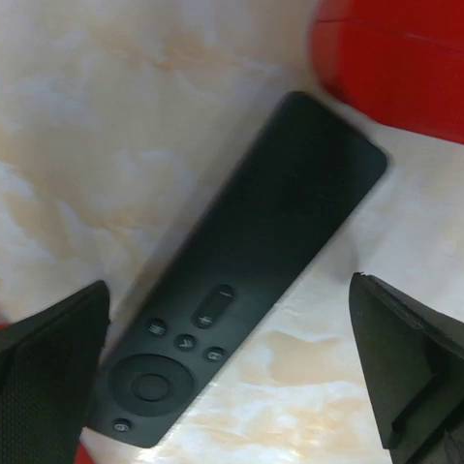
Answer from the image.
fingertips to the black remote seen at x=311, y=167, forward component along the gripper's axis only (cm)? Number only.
1.3
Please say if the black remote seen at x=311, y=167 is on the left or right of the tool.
right
